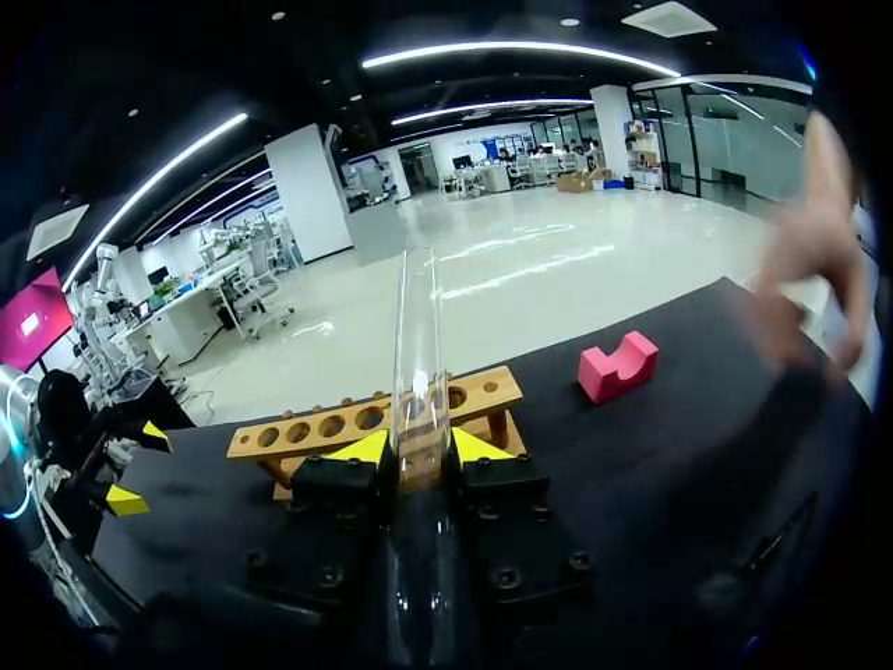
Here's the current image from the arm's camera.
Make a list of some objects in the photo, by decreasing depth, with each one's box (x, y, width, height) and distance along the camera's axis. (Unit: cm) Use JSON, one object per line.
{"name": "office chair", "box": [440, 174, 19, 26], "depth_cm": 590.1}
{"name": "office chair", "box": [458, 169, 28, 31], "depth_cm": 575.7}
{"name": "office chair", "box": [508, 159, 25, 31], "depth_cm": 569.4}
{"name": "white desk", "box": [480, 165, 31, 28], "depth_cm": 568.2}
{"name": "office chair", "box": [529, 156, 21, 30], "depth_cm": 549.9}
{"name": "office chair", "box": [543, 154, 18, 30], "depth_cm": 538.6}
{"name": "cardboard box", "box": [557, 173, 35, 20], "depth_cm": 480.2}
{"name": "cardboard box", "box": [587, 169, 26, 12], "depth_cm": 465.0}
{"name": "cardboard box", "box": [635, 151, 25, 17], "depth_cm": 395.9}
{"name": "office chair", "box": [233, 239, 61, 100], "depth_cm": 276.9}
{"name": "pink block", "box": [578, 331, 81, 72], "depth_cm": 22.8}
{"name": "wooden test tube rack", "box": [227, 366, 296, 121], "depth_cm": 18.7}

